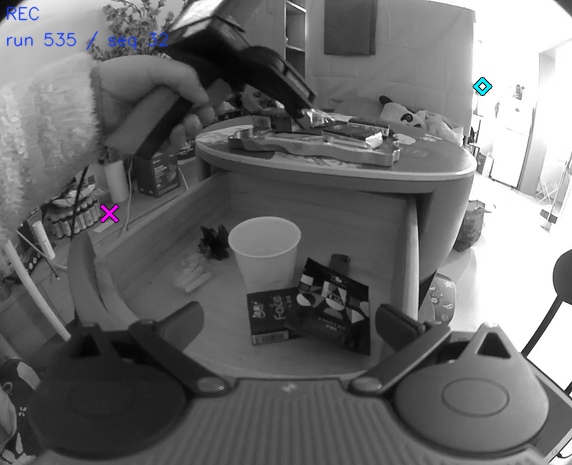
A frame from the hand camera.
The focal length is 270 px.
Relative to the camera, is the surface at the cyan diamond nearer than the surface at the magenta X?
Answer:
No.
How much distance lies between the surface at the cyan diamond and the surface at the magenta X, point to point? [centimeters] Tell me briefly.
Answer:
461.1cm or so.
